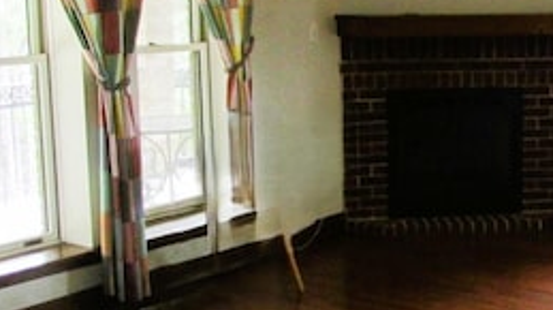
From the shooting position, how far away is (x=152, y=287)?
515 cm

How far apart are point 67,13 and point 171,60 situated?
33.2 inches

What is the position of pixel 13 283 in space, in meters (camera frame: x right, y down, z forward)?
(-1.14, 0.57, 4.57)

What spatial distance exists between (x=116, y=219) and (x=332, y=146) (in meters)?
1.80

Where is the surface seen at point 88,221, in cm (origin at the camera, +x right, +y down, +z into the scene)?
(-89, 32, 491)

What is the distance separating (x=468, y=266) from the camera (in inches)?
216

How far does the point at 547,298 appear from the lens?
4.84 m

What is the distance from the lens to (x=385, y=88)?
6166 mm

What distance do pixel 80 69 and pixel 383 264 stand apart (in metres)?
2.01

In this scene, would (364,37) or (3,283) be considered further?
(364,37)

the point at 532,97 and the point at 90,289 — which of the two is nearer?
the point at 90,289

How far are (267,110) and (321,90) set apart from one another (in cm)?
49

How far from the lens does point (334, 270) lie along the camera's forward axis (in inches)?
218

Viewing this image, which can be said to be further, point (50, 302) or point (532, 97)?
point (532, 97)

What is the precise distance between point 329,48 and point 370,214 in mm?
1100

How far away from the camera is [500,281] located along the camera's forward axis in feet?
17.0

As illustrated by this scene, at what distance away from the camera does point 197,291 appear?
207 inches

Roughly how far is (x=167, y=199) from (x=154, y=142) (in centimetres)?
33

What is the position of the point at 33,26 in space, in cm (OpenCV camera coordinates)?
(-112, -60, 480)

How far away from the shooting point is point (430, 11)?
6.07 meters

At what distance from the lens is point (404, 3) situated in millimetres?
6071
